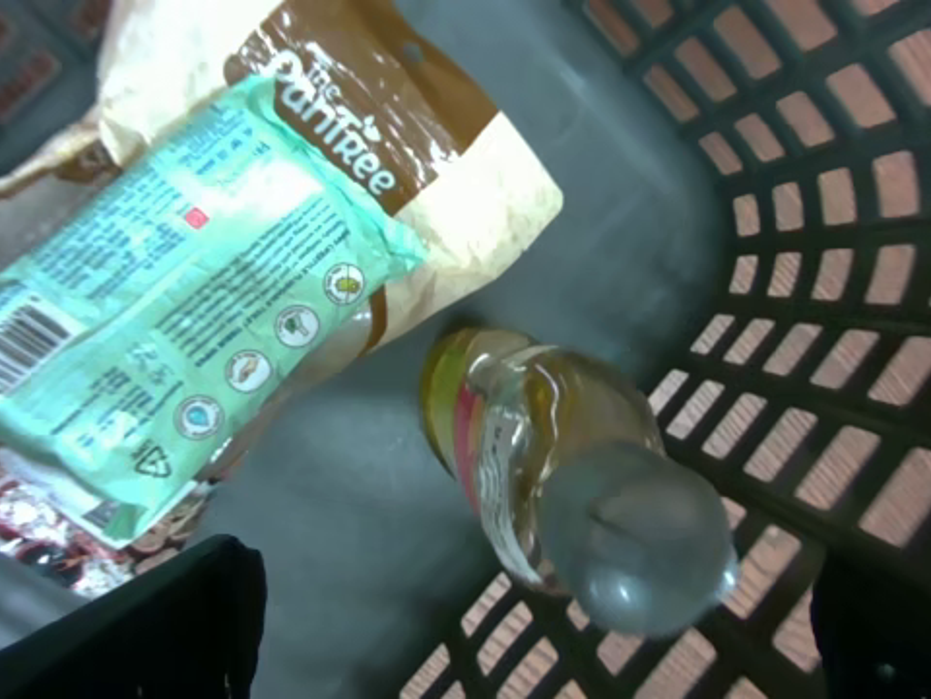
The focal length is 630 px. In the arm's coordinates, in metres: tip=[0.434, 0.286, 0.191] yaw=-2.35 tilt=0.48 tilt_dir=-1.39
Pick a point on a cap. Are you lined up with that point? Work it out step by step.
Cap: at (633, 527)
Where the gripper would land: (459, 480)
Error right in the picture ~ 0.019 m
Error up in the picture ~ 0.005 m (measured parallel to the ground, though from here the point appears below the landing spot)
Picture right, in the arm's axes = (cos(yaw), sin(yaw)) = (cos(-2.35), sin(-2.35)) = (-0.703, -0.711)
Picture up, in the arm's axes = (-sin(yaw), cos(yaw)) = (0.711, -0.703)
Move = error right * picture right + error up * picture up = 0.019 * (-0.703, -0.711) + 0.005 * (0.711, -0.703) = (-0.010, -0.017) m
Target = tip + move = (0.434, 0.286) + (-0.010, -0.017) = (0.424, 0.269) m
Length of the move = sqrt((-0.010)**2 + (-0.017)**2) = 0.01972 m
Lined up (within 0.02 m)? 0.01972 < 0.02, so yes
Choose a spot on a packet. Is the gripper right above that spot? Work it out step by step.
Packet: at (128, 340)
Where the gripper would land: (459, 480)
Error right in the picture ~ -0.084 m
Error up in the picture ~ 0.030 m
Picture right, in the arm's axes = (cos(yaw), sin(yaw)) = (cos(-2.35), sin(-2.35)) = (-0.703, -0.711)
Picture up, in the arm's axes = (-sin(yaw), cos(yaw)) = (0.711, -0.703)
Move = error right * picture right + error up * picture up = -0.084 * (-0.703, -0.711) + 0.030 * (0.711, -0.703) = (0.080, 0.039) m
Target = tip + move = (0.434, 0.286) + (0.080, 0.039) = (0.514, 0.325) m
Length of the move = sqrt(0.080**2 + 0.039**2) = 0.089 m
Lined up (within 0.02 m)? 0.089 >= 0.02, so no
